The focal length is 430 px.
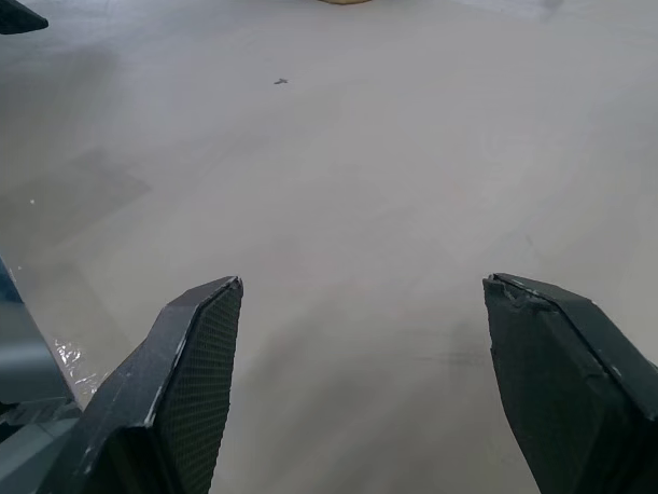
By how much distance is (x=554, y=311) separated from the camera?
74mm

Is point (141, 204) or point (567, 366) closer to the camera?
point (567, 366)

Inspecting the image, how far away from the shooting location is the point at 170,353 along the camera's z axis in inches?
2.58

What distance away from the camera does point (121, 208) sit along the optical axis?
0.197 meters

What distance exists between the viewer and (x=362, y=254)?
163 mm

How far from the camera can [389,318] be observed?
0.140 metres

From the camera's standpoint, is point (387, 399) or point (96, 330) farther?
point (96, 330)

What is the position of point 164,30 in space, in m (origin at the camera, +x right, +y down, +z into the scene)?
(-0.132, -0.173, 0.333)

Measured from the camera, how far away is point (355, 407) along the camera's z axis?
0.116 m

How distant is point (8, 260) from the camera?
181mm

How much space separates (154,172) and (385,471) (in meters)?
0.176

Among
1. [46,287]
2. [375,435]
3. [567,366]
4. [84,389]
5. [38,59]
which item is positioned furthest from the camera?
[38,59]

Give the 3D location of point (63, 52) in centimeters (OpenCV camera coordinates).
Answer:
(-20.6, -15.0, 31.9)

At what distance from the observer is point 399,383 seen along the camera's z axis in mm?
119

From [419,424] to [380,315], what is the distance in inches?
1.63

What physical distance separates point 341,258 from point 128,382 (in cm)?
10.8

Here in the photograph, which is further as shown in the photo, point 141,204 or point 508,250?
point 141,204

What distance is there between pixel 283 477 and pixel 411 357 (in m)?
0.049

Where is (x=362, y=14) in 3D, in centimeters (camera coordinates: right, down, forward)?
(2.6, -18.1, 32.7)

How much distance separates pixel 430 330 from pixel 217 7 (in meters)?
0.348

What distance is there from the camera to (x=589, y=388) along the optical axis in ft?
0.200

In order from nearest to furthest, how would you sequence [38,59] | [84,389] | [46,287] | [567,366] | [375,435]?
[567,366], [375,435], [84,389], [46,287], [38,59]

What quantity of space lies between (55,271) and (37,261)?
0.012 meters
